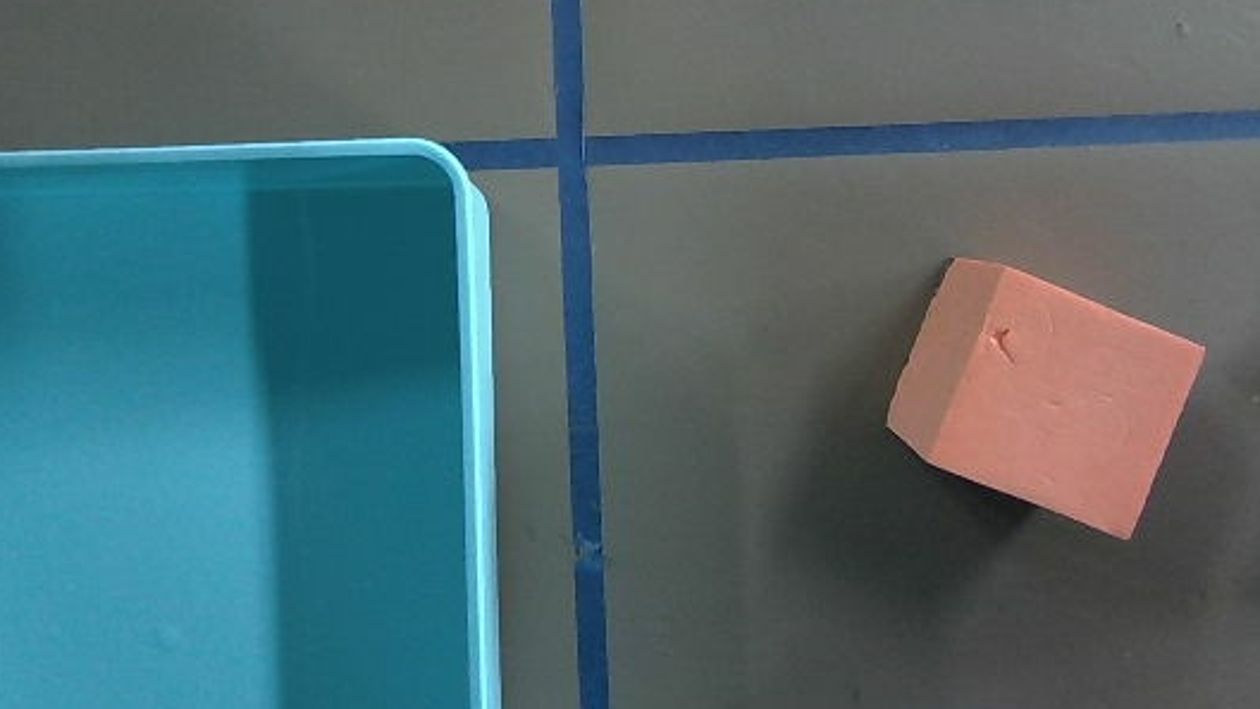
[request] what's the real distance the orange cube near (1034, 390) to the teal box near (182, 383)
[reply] 27 cm
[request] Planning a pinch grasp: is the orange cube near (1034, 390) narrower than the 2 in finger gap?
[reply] no
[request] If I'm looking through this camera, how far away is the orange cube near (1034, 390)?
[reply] 32 cm
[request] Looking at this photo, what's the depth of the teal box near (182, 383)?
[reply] 37 cm
